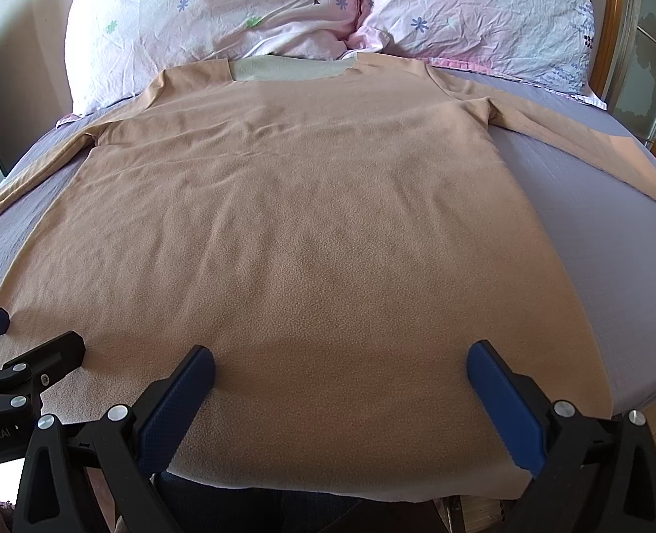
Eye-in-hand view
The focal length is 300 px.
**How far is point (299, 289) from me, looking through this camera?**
around 141 mm

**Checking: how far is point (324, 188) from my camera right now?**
around 180 mm

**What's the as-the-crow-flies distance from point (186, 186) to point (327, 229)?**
around 105 mm

